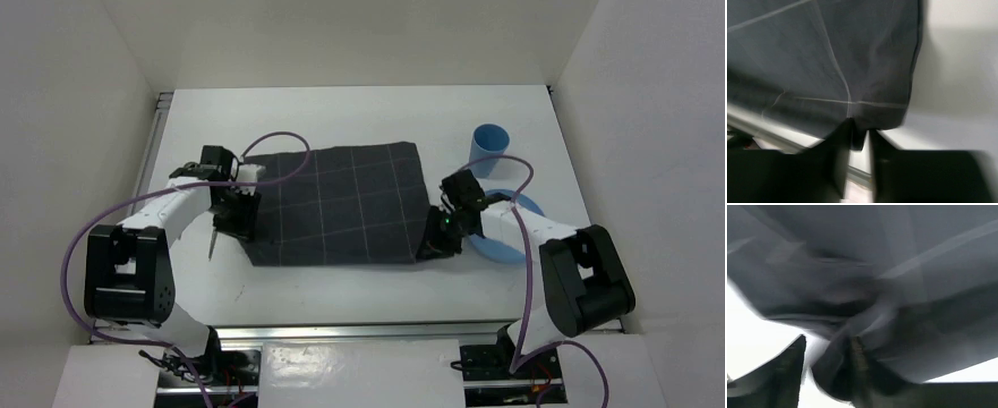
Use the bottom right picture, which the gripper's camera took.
Q: The gripper tips — how far from the cloth at (900, 233), in mm? Roughly is fine. Say it as you would aloud.
A: eighty millimetres
